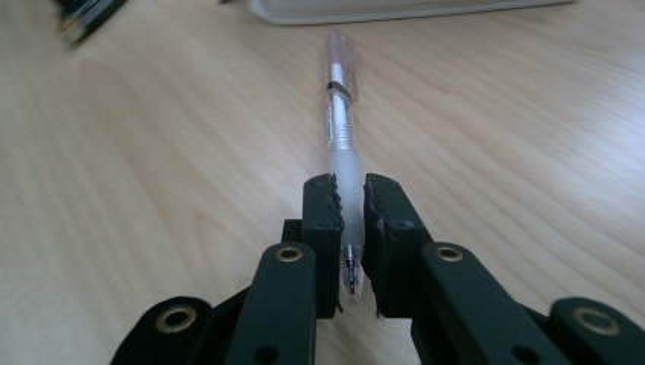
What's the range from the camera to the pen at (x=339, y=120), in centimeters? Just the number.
13.9
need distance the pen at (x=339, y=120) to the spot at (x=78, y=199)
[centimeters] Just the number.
11.1
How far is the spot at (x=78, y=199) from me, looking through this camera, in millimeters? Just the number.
133
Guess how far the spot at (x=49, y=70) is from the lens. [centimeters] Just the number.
17.8
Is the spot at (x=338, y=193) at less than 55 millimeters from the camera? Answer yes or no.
No
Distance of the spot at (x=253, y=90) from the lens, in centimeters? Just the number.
16.7
